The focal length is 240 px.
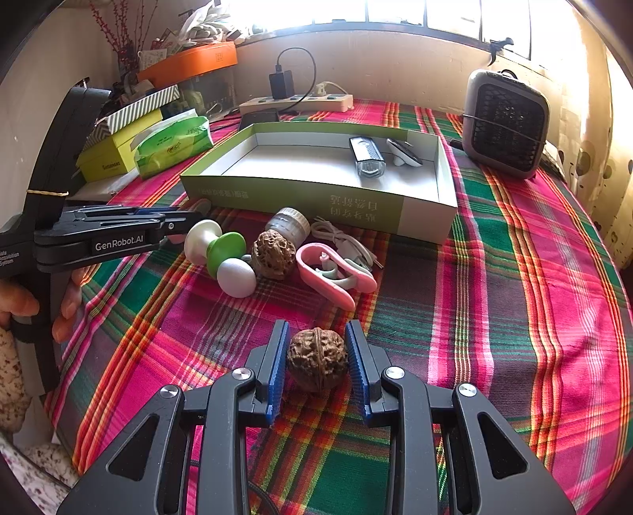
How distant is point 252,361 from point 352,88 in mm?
646

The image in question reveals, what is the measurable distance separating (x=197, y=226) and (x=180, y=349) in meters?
0.081

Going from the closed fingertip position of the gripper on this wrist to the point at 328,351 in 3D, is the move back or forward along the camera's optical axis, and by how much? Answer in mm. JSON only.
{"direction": "back", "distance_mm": 27}

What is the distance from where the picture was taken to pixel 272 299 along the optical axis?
5.82 inches

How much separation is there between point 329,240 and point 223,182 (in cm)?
10.5

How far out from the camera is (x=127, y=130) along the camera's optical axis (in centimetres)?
32.1

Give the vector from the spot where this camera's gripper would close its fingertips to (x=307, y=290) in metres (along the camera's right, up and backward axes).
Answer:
(-0.006, 0.021, -0.020)

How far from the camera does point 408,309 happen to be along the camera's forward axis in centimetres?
13.5

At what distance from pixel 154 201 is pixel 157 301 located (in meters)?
0.171

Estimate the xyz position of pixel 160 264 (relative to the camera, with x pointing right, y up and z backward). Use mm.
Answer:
(-132, 1, -179)

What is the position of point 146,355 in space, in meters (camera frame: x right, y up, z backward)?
(-0.112, -0.059, -0.125)

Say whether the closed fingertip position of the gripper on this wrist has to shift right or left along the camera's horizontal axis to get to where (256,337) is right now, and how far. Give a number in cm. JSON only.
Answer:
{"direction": "left", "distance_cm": 3.4}

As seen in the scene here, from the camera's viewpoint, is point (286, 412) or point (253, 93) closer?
point (286, 412)

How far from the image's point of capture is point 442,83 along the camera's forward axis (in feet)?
1.309

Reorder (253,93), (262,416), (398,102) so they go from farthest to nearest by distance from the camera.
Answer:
(253,93) > (398,102) > (262,416)

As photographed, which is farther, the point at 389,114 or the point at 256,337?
the point at 389,114

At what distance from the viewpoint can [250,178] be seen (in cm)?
17.7

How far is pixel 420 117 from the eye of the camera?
38.8cm

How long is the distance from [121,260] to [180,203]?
0.093m

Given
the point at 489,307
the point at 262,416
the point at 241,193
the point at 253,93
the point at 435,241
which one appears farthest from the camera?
the point at 253,93

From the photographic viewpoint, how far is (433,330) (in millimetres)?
124

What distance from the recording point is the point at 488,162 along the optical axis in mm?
238

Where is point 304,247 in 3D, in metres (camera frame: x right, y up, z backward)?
(-0.006, 0.011, -0.150)

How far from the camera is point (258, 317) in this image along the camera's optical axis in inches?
5.52

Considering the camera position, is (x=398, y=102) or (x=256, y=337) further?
(x=398, y=102)

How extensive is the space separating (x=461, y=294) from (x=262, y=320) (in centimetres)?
12.6

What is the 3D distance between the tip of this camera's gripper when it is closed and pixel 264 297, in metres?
0.041
